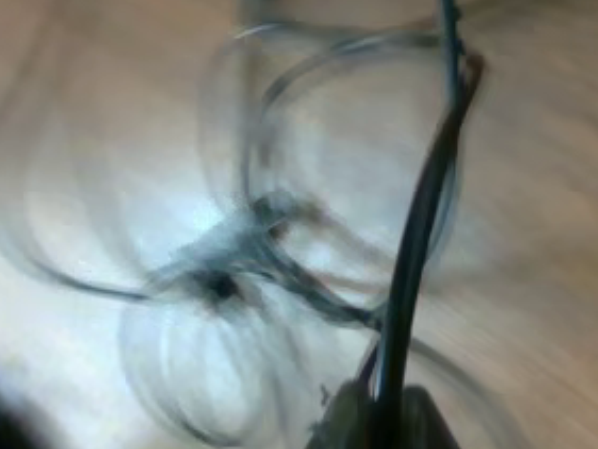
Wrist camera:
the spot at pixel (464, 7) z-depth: 8.1 in
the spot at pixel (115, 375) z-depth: 15.2 in
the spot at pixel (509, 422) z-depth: 8.5 in
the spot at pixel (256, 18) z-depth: 10.8 in
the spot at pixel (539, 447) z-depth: 8.3 in
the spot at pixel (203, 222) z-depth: 12.4 in
